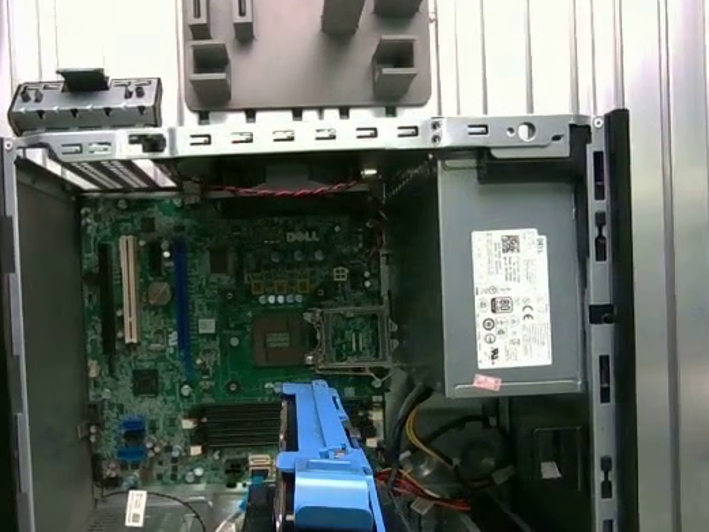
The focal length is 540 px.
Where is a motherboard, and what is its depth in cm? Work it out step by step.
Position in the image: (222, 301)
Edge pixels: (87, 344), (389, 335)
Apparent size = sqrt((389 - 87)^2 + (344 - 335)^2) = 302 px
True size ≈ 24.4 cm
Depth = focal length * true size / apparent size = 540 * 24.4 / 302 = 43.6 cm
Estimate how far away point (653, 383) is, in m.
0.465
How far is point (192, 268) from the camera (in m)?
0.439
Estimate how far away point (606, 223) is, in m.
0.292
